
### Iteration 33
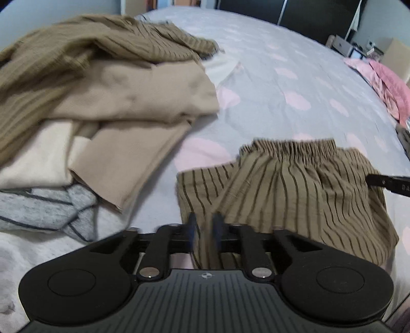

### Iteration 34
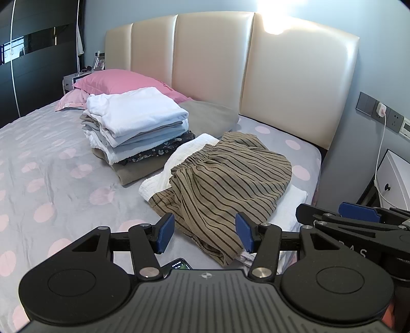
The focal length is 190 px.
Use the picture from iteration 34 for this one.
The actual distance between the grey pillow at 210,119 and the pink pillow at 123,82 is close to 50.6 centimetres.
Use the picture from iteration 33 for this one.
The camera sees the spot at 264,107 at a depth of 32.3 centimetres.
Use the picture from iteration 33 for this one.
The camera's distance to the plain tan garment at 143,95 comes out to 17.6 centimetres.
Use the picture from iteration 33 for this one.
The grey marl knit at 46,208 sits 11.5 centimetres from the camera.
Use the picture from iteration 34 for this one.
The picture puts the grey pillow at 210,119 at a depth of 68.8 centimetres.
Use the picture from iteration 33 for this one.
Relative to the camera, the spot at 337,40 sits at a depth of 128.4 centimetres.
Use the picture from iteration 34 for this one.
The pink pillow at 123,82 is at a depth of 81.1 centimetres.
